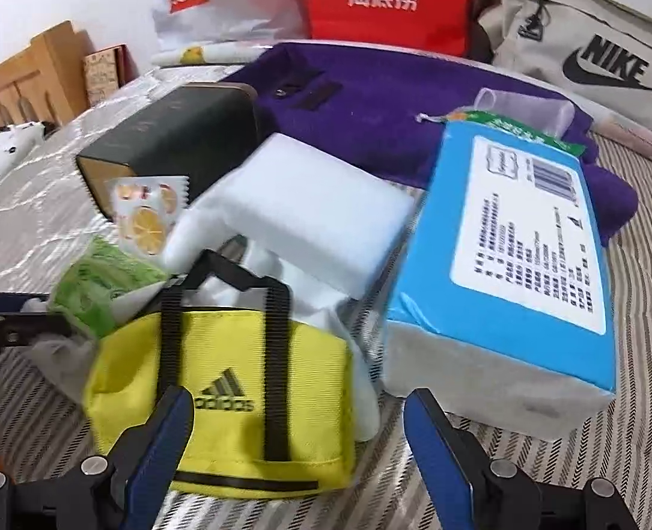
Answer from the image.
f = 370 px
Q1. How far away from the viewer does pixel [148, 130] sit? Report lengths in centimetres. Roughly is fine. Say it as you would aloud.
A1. Twenty-one centimetres

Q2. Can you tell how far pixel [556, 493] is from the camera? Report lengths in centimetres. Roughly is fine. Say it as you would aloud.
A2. Six centimetres

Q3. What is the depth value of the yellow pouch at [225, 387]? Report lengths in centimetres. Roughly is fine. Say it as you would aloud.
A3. Fourteen centimetres

